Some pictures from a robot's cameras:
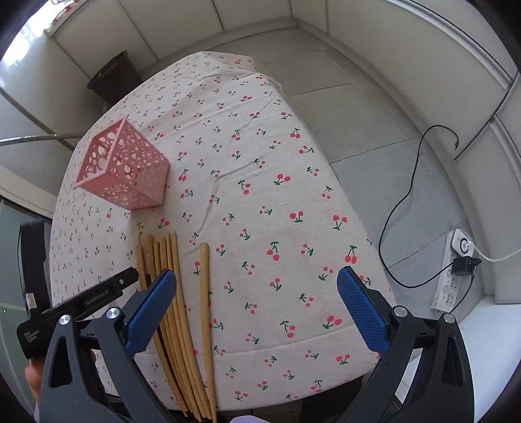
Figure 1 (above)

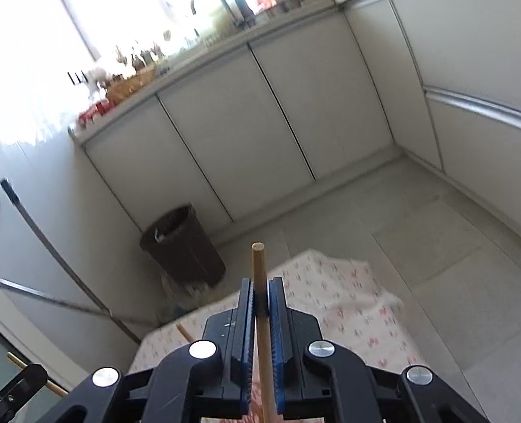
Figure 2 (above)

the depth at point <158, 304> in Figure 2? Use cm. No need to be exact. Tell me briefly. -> That's 120 cm.
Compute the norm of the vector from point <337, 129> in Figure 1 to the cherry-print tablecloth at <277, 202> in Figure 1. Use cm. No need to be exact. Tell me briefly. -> That's roughly 44 cm.
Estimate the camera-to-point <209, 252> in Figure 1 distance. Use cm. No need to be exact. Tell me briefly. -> Somewhere near 21 cm.
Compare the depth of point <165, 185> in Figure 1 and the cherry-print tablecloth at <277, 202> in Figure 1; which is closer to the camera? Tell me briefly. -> The cherry-print tablecloth at <277, 202> in Figure 1 sits closer.
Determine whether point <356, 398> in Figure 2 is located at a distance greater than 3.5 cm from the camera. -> Yes.
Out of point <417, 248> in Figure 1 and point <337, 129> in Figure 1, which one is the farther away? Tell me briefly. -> Point <337, 129> in Figure 1 is the farther one.
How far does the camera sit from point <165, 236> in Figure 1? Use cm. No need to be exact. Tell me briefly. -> 22 cm.
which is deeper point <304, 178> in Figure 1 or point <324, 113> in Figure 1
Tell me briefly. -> The more distant is point <324, 113> in Figure 1.
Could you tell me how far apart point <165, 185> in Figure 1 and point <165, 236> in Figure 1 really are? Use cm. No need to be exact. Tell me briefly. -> Somewhere around 7 cm.
